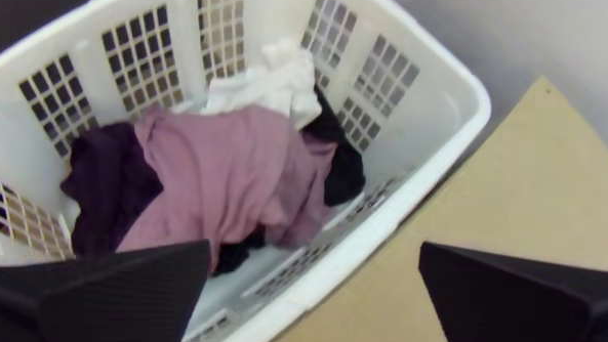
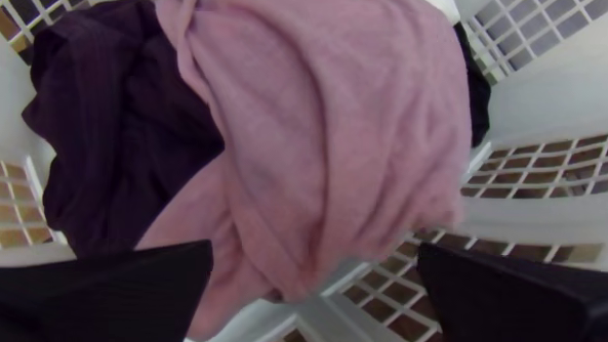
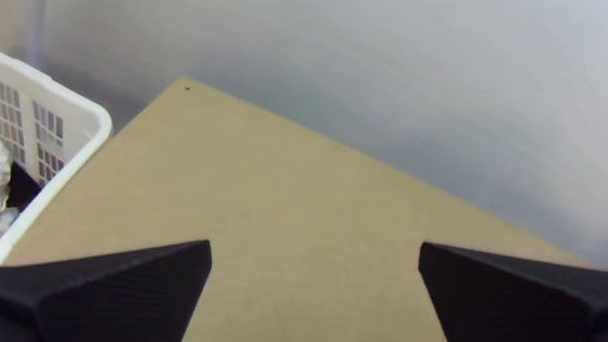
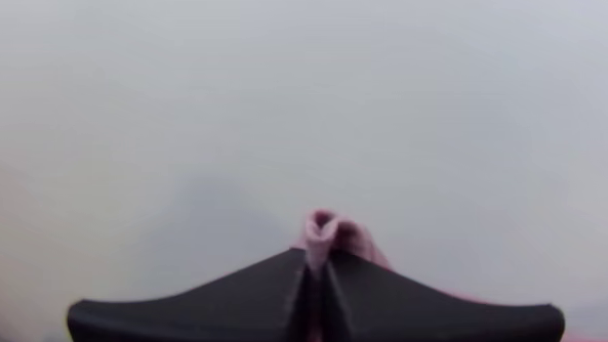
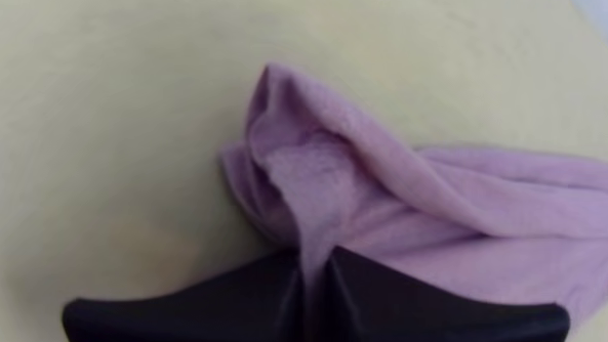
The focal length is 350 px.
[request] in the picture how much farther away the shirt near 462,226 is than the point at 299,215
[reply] Approx. 0.035 m
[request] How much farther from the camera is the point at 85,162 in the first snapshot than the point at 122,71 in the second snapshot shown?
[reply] 0.198 m
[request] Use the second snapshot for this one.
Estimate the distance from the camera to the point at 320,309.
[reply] Approx. 0.261 m
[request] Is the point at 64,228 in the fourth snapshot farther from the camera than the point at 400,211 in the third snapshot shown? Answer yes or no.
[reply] No
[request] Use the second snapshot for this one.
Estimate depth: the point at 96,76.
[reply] Approx. 0.180 m
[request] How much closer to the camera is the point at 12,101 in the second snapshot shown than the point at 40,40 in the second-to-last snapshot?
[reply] 0.069 m
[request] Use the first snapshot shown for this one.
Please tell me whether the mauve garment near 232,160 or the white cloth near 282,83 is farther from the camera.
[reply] The white cloth
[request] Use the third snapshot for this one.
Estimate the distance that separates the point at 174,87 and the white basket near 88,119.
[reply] Approx. 0.138 m
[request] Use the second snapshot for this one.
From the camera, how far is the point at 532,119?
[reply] Approx. 0.320 m
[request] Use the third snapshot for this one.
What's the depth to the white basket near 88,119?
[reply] Approx. 0.412 m
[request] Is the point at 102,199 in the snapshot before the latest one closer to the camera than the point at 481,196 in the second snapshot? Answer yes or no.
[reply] No
